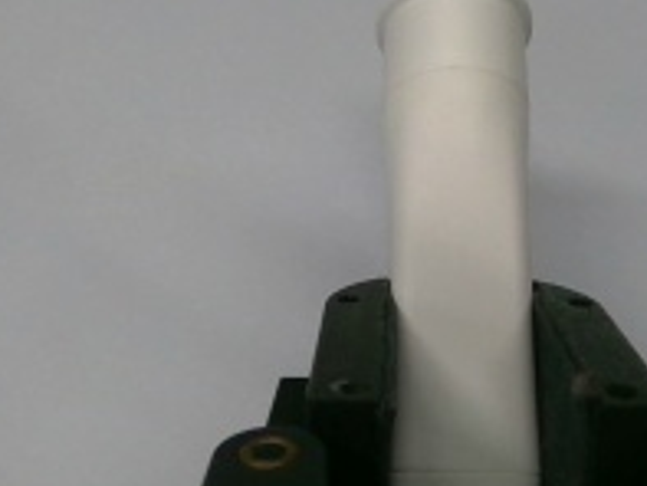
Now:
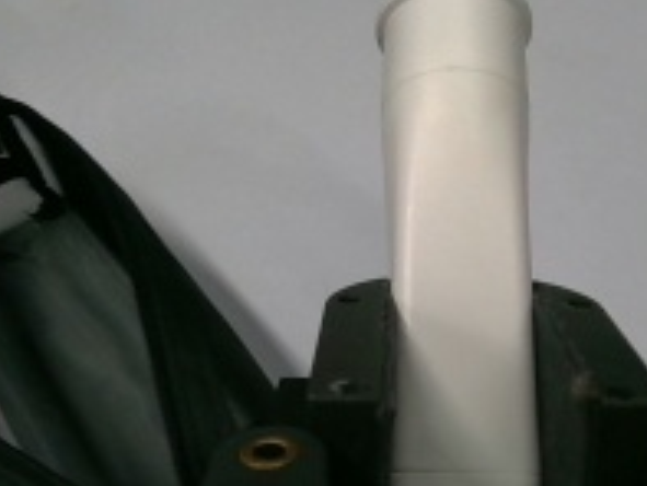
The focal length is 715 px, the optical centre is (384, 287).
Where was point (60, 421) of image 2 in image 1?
out of view
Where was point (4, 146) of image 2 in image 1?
out of view
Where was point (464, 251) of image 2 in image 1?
moved
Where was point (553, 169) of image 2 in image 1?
out of view
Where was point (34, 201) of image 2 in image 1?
out of view
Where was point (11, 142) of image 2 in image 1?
out of view
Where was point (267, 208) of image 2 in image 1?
out of view
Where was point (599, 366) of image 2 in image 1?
on the gripper
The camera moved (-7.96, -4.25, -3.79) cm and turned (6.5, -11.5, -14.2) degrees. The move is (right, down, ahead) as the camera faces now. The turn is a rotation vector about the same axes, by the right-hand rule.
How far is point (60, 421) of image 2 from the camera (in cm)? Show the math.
Match in image 1: out of view, so can't triangulate
Depth by eye: about 23.4 cm
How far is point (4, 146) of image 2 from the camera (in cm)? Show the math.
Match in image 1: out of view, so can't triangulate
Depth by eye: about 27.1 cm
